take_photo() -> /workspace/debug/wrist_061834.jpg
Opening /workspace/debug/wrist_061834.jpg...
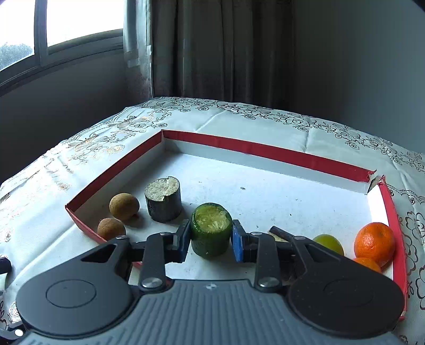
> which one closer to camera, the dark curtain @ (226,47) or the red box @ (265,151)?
red box
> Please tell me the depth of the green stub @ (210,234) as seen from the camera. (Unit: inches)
4.9
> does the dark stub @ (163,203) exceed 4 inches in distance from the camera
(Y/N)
Y
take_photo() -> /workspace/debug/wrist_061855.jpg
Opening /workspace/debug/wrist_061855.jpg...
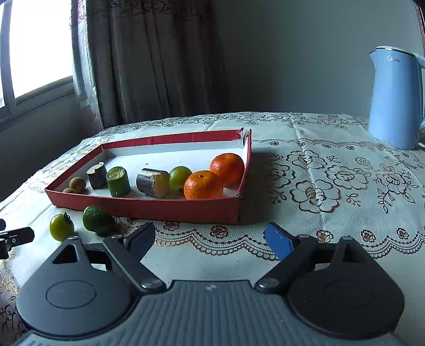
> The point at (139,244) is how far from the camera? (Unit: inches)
4.0
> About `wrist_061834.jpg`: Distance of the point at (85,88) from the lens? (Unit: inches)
24.2
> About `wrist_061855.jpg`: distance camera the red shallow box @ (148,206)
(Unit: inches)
7.9
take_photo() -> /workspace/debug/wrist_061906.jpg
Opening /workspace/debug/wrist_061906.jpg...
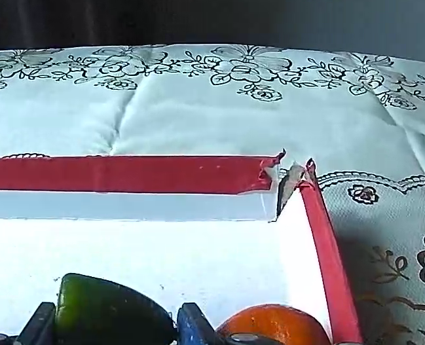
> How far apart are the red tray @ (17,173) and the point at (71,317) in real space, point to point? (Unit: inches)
5.3
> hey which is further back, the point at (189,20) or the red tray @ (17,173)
point at (189,20)
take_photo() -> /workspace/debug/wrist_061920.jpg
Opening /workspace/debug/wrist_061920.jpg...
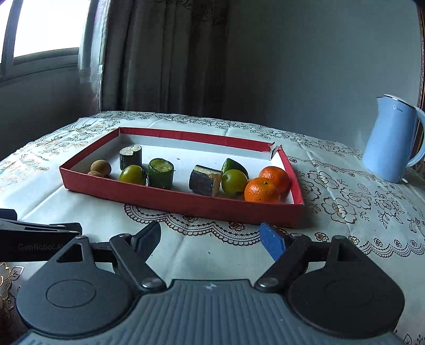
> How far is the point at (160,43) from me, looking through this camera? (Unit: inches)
29.3
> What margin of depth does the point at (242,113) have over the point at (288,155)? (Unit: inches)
32.7
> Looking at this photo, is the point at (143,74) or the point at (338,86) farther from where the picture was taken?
point at (338,86)
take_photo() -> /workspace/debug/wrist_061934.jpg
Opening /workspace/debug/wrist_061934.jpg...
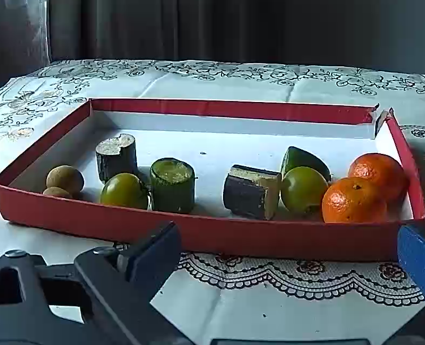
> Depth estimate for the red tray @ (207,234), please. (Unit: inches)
9.8
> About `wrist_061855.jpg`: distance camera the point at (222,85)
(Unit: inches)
48.7
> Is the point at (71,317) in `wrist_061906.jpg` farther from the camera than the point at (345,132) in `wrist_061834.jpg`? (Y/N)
N
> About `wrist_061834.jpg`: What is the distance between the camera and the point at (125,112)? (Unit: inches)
19.9
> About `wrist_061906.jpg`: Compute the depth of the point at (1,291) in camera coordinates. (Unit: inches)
7.8
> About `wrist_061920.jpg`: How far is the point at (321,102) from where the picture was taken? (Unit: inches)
38.2
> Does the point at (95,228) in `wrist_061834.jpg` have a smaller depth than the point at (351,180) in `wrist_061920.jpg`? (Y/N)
Y
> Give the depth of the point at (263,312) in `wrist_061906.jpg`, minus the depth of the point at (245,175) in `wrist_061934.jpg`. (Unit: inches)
-5.0
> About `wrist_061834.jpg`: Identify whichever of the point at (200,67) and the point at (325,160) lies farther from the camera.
point at (200,67)
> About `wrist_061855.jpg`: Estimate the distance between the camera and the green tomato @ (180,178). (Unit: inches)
9.5
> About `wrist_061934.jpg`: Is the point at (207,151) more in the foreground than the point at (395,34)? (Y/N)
Y
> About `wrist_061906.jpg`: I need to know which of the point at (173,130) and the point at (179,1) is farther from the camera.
point at (179,1)
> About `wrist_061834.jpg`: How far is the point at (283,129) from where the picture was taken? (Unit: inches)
14.6
